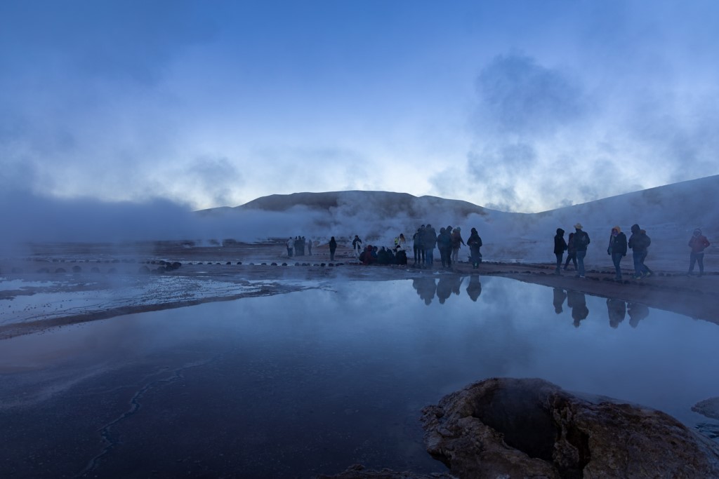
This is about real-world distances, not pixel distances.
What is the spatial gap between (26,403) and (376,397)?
2858 millimetres

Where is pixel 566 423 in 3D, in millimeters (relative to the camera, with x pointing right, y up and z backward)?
(1280, -1138, -2934)

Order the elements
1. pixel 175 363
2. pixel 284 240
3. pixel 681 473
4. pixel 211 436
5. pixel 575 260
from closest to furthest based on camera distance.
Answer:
pixel 681 473, pixel 211 436, pixel 175 363, pixel 575 260, pixel 284 240

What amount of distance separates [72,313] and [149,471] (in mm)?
6246

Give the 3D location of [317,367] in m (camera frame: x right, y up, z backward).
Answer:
(-0.43, -1.31, -4.82)

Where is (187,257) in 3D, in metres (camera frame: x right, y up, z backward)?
(-10.10, -1.07, -27.88)

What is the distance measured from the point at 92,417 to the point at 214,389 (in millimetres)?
964

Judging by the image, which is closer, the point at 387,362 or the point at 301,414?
the point at 301,414

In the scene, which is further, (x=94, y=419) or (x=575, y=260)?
(x=575, y=260)

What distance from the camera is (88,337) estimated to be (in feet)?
20.2

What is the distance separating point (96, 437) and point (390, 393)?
2240 mm

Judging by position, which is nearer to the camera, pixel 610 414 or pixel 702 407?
pixel 610 414

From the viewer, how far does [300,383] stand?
436 cm

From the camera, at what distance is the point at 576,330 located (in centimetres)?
656

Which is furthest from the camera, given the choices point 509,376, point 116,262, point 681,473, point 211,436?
point 116,262

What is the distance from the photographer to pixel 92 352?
5.42 m

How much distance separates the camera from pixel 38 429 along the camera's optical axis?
3.37 meters

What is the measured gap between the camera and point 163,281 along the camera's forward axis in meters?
13.2

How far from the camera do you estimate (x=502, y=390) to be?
3604mm

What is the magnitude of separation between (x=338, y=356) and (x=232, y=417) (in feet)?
5.80

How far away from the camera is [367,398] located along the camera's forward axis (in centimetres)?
400

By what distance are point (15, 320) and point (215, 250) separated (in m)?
31.2

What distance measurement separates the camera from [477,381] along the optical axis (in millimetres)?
3859
